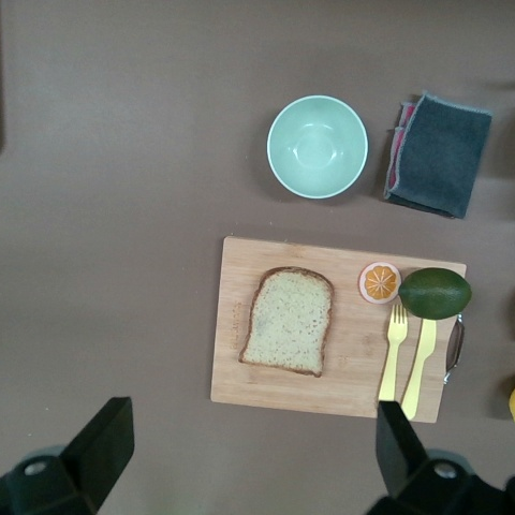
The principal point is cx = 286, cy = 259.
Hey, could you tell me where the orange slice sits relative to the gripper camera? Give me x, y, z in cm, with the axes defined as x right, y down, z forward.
(12.6, 2.5, 55.6)
